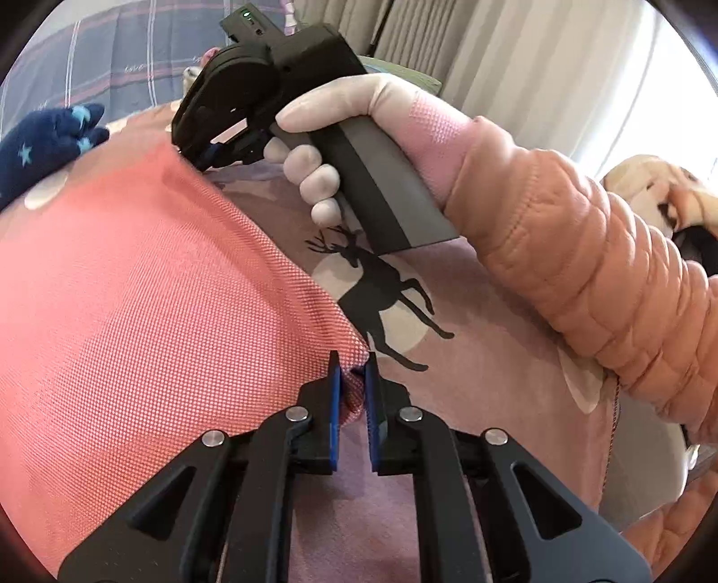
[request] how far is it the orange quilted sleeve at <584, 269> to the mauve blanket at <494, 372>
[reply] Roughly 79 mm.
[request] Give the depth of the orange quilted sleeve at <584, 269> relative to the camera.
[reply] Roughly 116 mm.
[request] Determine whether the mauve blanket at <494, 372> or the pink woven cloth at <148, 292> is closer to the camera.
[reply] The pink woven cloth.
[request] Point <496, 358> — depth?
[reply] Roughly 140 mm.
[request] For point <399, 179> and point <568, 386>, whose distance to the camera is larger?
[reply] Point <568, 386>.
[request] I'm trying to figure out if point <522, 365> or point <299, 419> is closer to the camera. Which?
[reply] Point <299, 419>.
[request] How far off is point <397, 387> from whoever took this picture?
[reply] Roughly 94 mm.
